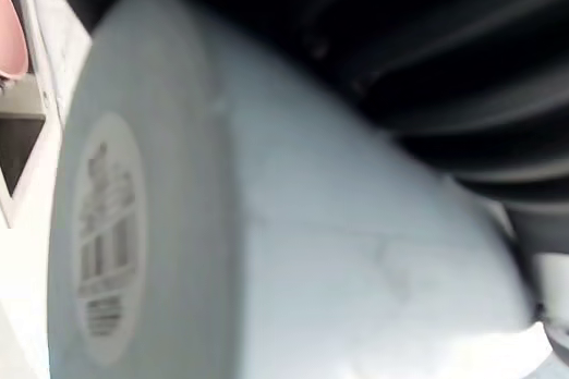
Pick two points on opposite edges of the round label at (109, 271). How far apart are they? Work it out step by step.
Physical span ≈ 5.0 cm
Edge pixels: (109, 114), (109, 364)
Apparent span = 364 - 114 = 250 px
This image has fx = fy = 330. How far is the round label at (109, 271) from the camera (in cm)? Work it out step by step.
Distance = focal length × physical span / apparent span = 330 × 5.0 / 250 = 6.6 cm
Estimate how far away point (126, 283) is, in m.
0.063
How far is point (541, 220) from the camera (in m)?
0.065
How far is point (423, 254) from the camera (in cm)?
6.2
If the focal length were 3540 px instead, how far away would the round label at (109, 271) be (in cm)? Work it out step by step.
Distance = focal length × physical span / apparent span = 3540 × 5.0 / 250 = 70.8 cm
